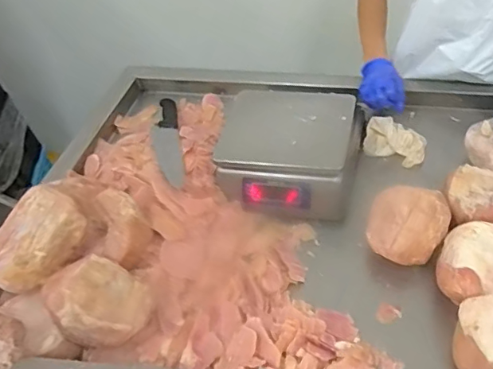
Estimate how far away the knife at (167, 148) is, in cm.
97.3
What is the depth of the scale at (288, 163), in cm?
90.9
